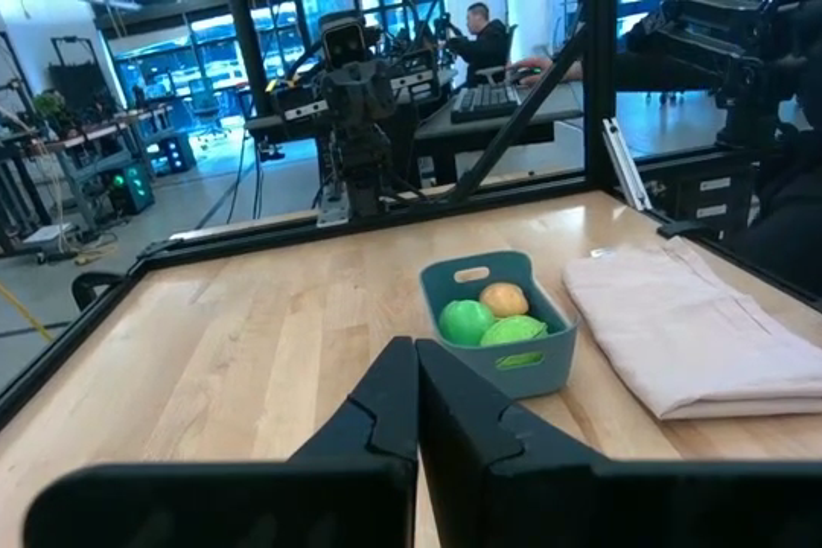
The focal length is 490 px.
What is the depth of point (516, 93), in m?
1.192
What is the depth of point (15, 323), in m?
2.864
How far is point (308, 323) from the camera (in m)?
0.538
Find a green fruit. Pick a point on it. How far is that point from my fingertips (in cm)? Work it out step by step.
Where the fingertips would meet: at (419, 365), depth ~ 11.0 cm
Green fruit: at (466, 320), depth ~ 39.8 cm
Forward = object depth - fingertip depth = 39.8 - 11.0 = 28.8 cm
Right of the fingertips ~ 6.5 cm
Down from the fingertips ~ 1.5 cm
Straight-line distance = sqrt(forward**2 + right**2 + down**2) = sqrt(28.8**2 + 6.5**2 + 1.5**2) = 29.6 cm
